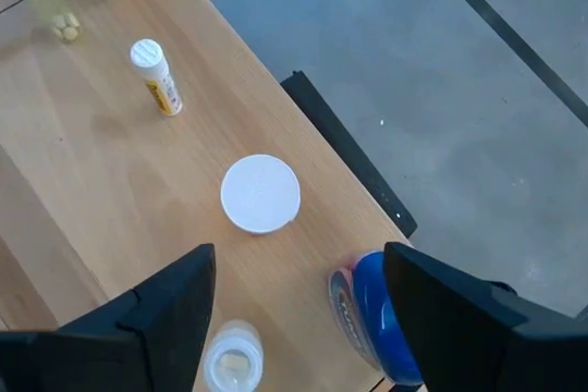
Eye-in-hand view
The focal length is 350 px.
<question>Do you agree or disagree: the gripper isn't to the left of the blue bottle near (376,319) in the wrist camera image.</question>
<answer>Disagree</answer>
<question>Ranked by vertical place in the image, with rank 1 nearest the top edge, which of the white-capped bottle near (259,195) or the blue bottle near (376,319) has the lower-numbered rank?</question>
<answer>The white-capped bottle</answer>
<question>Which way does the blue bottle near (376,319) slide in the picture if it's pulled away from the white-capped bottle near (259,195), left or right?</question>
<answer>Right</answer>
